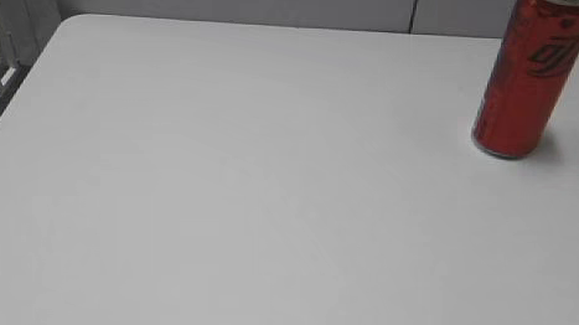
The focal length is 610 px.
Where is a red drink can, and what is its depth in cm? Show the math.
Position in the image: (558, 4)
Opposite edges: (499, 49), (567, 76)
Apparent size = √((567 − 499)² + (76 − 49)²) = 73 px
Real size ≈ 5.5 cm
Distance from the camera = focal length × real size ÷ apparent size = 610 × 5.5 ÷ 73 = 46.0 cm
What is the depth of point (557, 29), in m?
0.44
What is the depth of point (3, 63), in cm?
170.4
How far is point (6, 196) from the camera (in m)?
0.50
